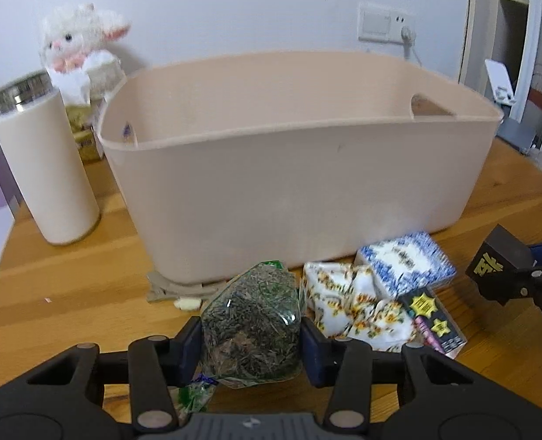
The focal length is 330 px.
The photo places the beige plastic bin at pixel column 294, row 170 at a depth of one hundred seventy-one millimetres.
Of the two, the beige thermos at pixel column 49, row 165 and the sunflower-print packet at pixel column 356, row 310, the one nearest the camera is the sunflower-print packet.
Comparing the blue-and-white packet at pixel column 404, row 264 and the white plush toy at pixel column 80, row 47, the more distant object is the white plush toy.
The spot at column 36, row 284 is at a depth of two hundred twenty-seven millimetres.
The straight-line distance between the white plush toy at pixel column 80, row 47 and the beige thermos at pixel column 49, row 165 is three hundred two millimetres.
The camera is separated from the spot at column 352, row 335 by one hundred sixty-six millimetres.
